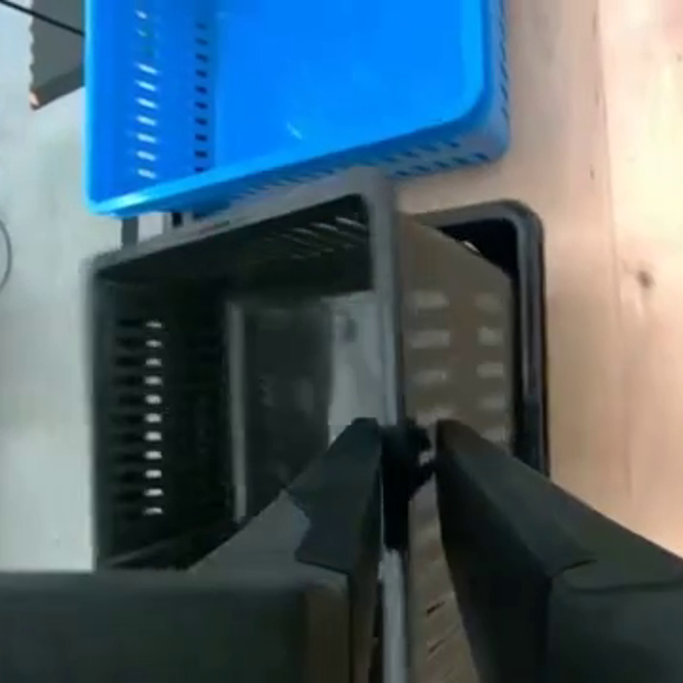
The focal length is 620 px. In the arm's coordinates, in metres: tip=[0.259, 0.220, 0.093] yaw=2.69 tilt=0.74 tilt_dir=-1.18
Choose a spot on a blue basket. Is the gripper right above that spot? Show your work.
Blue basket: at (257, 93)
Where the gripper would land: (566, 439)
Gap right in the image ≈ -0.114 m
Gap up in the image ≈ 0.139 m
Image right, in the arm's axes = (cos(yaw), sin(yaw)) = (cos(2.69), sin(2.69)) = (-0.900, 0.436)
Image up, in the arm's axes = (-sin(yaw), cos(yaw)) = (-0.436, -0.900)
Move = gap right × image right + gap up × image up = -0.114 × (-0.900, 0.436) + 0.139 × (-0.436, -0.900) = (0.042, -0.175) m
Target = tip + move = (0.259, 0.220) + (0.042, -0.175) = (0.301, 0.045) m
Length of the move = √(0.042² + (-0.175)²) = 0.180 m
Lined up (within 0.02 m)? 0.180 ≥ 0.02, so no
